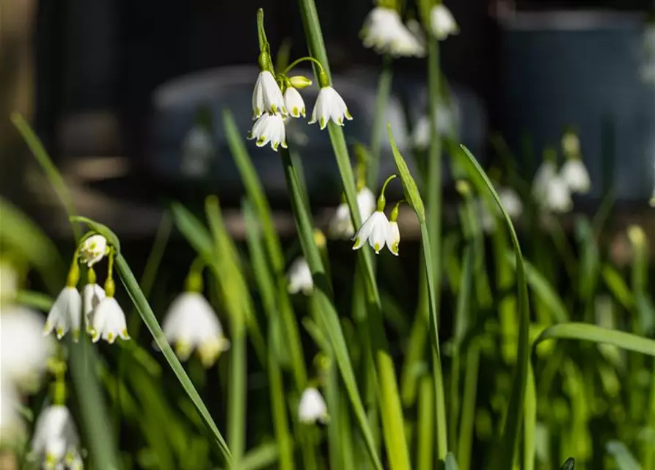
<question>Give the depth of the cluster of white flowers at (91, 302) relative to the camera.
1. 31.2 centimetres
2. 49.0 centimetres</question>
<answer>2.</answer>
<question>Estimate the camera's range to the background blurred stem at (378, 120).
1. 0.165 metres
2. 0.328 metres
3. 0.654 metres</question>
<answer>3.</answer>
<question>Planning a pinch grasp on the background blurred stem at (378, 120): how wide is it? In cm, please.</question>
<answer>0.5 centimetres</answer>
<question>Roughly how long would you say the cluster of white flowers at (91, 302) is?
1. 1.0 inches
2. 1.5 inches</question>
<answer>2.</answer>
